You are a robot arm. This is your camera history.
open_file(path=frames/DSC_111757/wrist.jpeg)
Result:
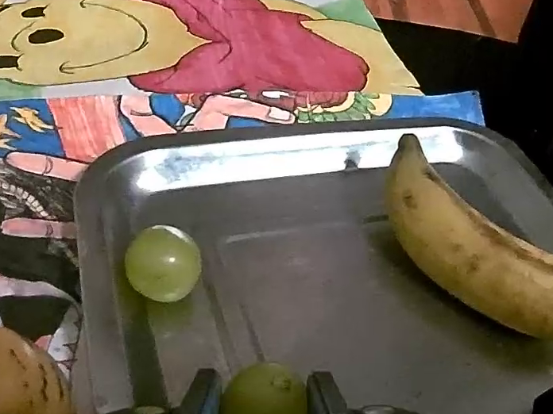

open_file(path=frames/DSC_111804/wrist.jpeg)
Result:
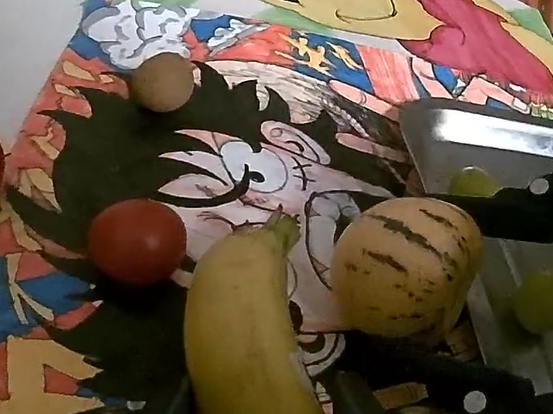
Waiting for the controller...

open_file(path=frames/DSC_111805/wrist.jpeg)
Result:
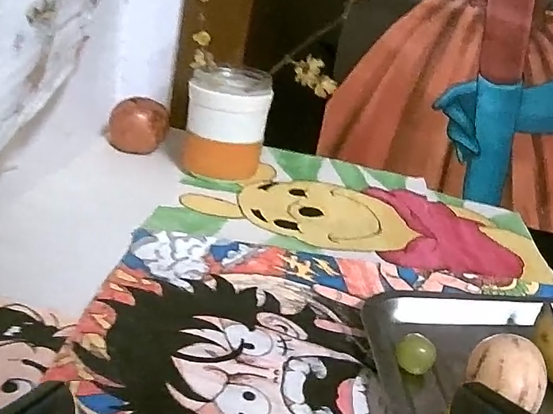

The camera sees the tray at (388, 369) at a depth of 34 cm.
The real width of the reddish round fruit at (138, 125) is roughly 7 cm.
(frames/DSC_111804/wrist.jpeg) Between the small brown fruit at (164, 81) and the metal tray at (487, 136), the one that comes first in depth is the small brown fruit.
